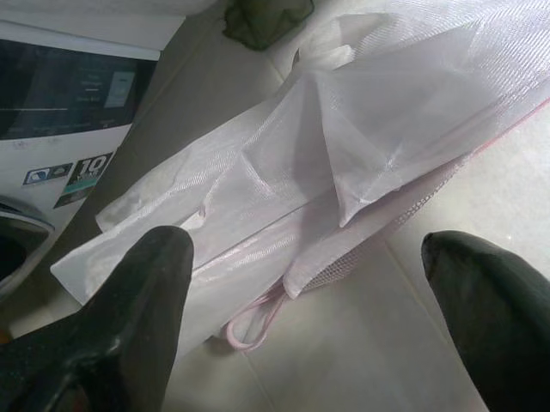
The spot at (329, 249) sits 32.9 cm from the camera.
Looking through the camera, the spot at (238, 241) is about 34.8 cm away.
Relative to the camera, the spot at (390, 29) sits at a depth of 31.8 cm.
The camera is separated from the spot at (236, 83) by 44.8 cm.
From where the picture was taken, the spot at (413, 307) is about 37.1 cm away.
The spot at (143, 269) has a depth from the camera of 7.1 cm.
